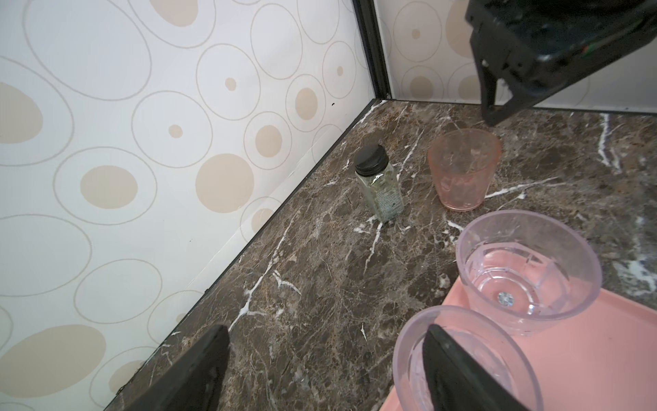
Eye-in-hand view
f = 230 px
How wide does the black-lidded jar at (378, 184) measure? I need it in centimetres.
approx. 4.9 cm
What is the longest measurement of the black-lidded jar at (378, 184)? I need it in centimetres.
approx. 11.3 cm
Let me know the depth of the black-lidded jar at (378, 184). I need it in centimetres.
approx. 29.5 cm
